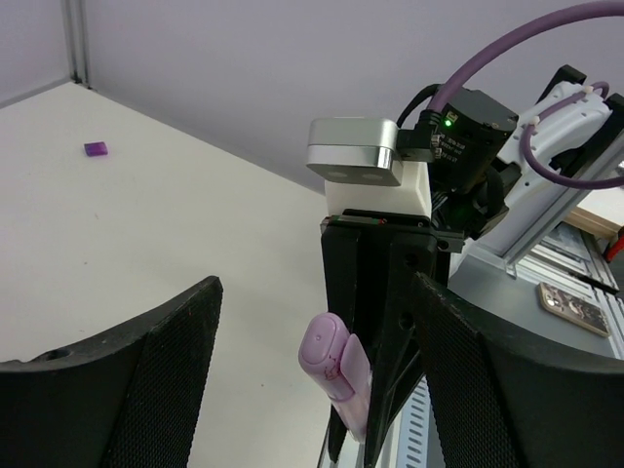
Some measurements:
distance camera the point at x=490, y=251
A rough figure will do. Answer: Around 0.82 meters
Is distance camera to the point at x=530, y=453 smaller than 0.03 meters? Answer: No
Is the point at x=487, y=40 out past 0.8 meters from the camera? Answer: No
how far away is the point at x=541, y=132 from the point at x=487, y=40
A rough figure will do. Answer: Around 0.31 meters
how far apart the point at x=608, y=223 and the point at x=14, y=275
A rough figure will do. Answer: Around 1.20 meters
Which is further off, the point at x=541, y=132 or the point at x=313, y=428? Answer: The point at x=313, y=428
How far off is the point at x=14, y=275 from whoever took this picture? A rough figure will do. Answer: Around 0.46 meters
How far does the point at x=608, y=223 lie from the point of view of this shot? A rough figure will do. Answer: Around 0.94 meters
